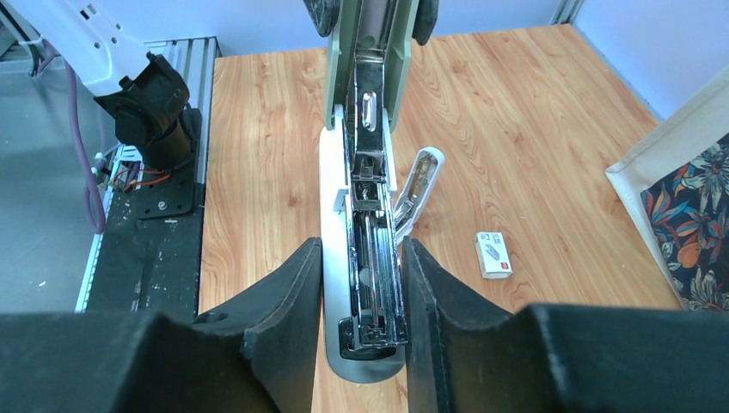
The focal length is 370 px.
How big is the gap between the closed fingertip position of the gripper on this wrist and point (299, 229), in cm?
32.7

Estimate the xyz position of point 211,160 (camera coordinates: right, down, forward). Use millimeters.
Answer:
(-216, -64, 532)

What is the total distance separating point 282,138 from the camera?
55.9 centimetres

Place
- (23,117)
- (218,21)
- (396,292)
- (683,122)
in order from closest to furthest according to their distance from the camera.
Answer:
(396,292) < (683,122) < (23,117) < (218,21)

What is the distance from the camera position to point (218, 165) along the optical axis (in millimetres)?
526

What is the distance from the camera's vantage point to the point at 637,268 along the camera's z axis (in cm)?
44.1

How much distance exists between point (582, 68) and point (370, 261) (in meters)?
0.72

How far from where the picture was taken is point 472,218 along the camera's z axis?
480 mm

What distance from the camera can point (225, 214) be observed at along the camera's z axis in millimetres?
479

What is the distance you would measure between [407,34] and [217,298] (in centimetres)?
37.7

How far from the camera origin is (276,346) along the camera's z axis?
0.07 metres

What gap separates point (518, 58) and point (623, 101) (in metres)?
0.19

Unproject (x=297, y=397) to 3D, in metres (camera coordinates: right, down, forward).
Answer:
(-0.016, 0.048, 0.092)

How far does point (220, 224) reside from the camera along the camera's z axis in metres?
0.47

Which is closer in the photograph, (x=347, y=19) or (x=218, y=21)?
(x=347, y=19)

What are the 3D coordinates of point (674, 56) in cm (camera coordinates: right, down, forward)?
(49.7, -23.5, 57.9)

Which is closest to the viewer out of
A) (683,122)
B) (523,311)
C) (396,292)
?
(523,311)

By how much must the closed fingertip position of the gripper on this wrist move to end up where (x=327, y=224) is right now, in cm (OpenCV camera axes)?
(-0.6, -1.1, -1.5)

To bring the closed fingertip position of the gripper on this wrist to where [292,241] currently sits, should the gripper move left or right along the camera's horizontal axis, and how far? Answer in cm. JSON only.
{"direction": "left", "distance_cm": 7.9}

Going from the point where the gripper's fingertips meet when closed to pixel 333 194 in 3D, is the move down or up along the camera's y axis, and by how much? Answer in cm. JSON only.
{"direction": "up", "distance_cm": 2.2}

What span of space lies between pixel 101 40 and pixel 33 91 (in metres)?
0.38

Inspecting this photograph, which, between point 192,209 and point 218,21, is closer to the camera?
point 192,209

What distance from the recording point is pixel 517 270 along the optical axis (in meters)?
0.44

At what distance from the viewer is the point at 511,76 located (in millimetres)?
650

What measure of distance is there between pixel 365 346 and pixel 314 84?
0.58 meters

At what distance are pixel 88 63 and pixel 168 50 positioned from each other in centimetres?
35.6

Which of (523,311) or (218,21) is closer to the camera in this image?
(523,311)
